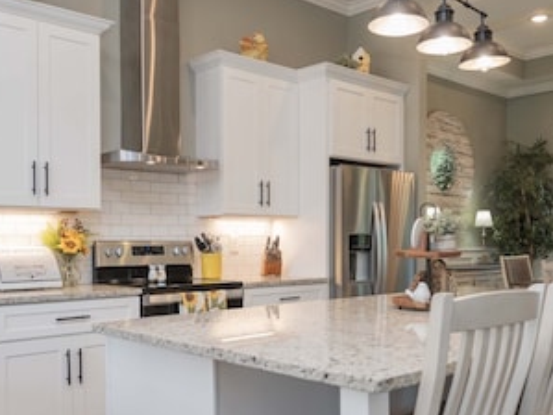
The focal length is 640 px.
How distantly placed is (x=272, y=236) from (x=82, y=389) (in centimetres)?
212

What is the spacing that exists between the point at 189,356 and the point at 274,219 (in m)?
3.34

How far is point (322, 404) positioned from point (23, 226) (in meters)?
2.58

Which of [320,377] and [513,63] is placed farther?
[513,63]

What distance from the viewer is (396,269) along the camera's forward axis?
4.97m

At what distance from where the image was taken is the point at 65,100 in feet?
12.4

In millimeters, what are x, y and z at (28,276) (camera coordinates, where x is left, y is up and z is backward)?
(1317, -379, -3531)

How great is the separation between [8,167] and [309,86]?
2299mm

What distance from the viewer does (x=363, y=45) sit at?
5698 millimetres

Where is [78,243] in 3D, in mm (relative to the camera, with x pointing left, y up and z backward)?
(1161, -221, -3894)

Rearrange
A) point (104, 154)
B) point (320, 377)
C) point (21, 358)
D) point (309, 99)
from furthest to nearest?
point (309, 99), point (104, 154), point (21, 358), point (320, 377)

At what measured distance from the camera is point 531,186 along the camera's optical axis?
7.05 m

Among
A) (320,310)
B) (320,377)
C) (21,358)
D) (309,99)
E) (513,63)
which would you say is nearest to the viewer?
(320,377)

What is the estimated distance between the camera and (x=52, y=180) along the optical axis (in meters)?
3.71

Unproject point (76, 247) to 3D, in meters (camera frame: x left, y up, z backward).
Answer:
(1.17, -0.24, -3.88)

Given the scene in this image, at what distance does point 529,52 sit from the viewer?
7.30 m

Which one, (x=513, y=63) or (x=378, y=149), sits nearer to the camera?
(x=378, y=149)

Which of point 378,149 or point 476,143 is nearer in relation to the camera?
point 378,149

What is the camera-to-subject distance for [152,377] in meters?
1.92

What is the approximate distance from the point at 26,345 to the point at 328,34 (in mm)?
3687

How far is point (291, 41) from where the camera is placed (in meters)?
5.39

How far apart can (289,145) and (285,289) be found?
1150 mm

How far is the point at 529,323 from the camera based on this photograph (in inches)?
57.8
